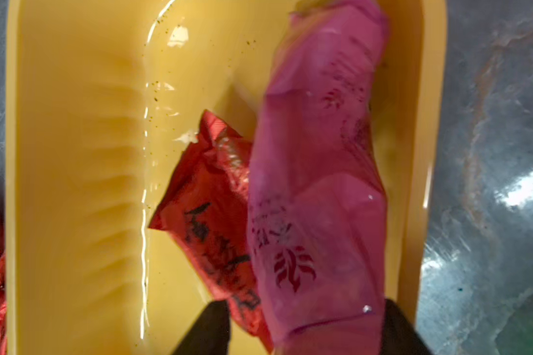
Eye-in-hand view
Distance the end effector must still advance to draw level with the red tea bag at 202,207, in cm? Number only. 4.6
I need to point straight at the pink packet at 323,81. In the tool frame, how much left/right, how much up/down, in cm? 0.8 to the right and 5.2 up
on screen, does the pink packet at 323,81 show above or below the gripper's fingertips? above
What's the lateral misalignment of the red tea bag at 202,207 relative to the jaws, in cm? 4.0 to the left
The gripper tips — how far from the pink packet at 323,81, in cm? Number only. 7.2
